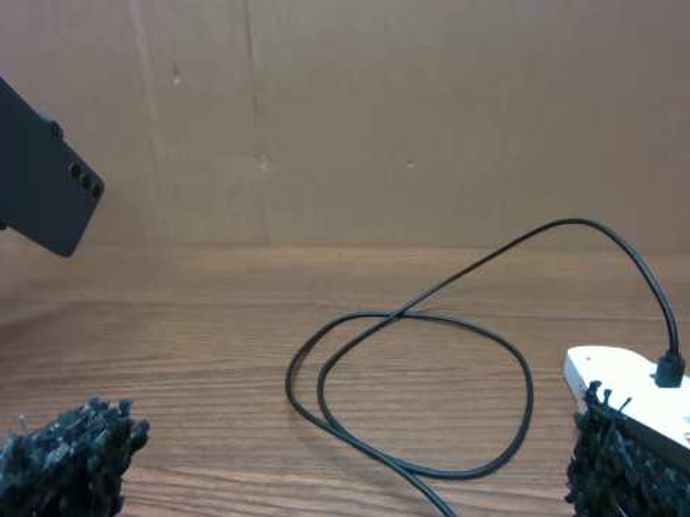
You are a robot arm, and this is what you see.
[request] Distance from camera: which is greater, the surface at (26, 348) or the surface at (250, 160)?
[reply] The surface at (250, 160)
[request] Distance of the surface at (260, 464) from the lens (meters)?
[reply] 0.318m
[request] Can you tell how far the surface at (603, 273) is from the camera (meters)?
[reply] 0.547m
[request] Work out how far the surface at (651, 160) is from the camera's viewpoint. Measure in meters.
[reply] 0.560m
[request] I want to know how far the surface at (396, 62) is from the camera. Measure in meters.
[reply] 0.550m
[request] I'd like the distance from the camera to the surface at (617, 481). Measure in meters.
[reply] 0.081m
